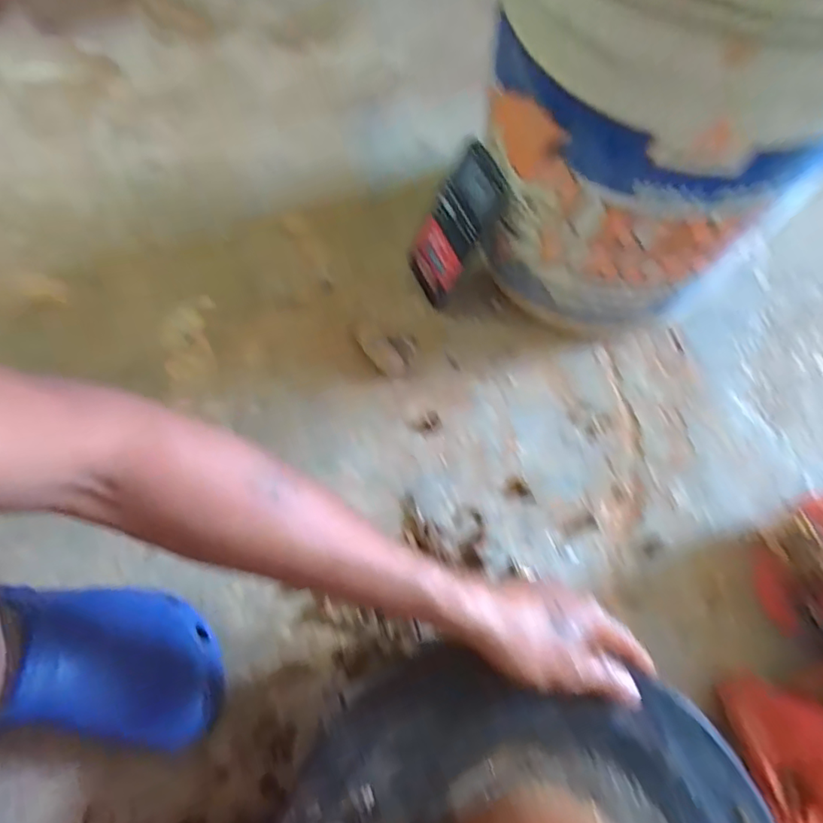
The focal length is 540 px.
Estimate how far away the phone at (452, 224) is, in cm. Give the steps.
Opposite edges: (496, 162), (418, 283)
Actual span across the line of sight ≈ 14.2 cm
Apparent span = √((496 − 418)² + (283 − 162)²) = 144 px
Depth = focal length × actual span / apparent span = 540 × 14.2 / 144 = 53.2 cm
